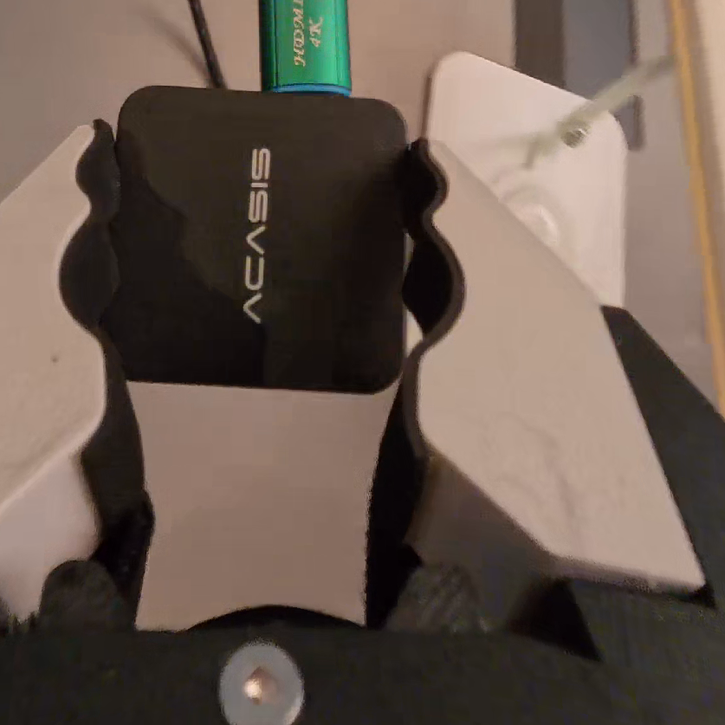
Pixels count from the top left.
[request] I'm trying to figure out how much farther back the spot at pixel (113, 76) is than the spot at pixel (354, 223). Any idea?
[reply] 205 mm
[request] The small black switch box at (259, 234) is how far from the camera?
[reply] 130 mm
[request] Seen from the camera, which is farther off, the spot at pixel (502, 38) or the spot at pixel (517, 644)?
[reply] the spot at pixel (502, 38)
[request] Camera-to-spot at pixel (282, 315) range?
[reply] 132 mm
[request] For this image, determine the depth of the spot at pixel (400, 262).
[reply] 135 mm
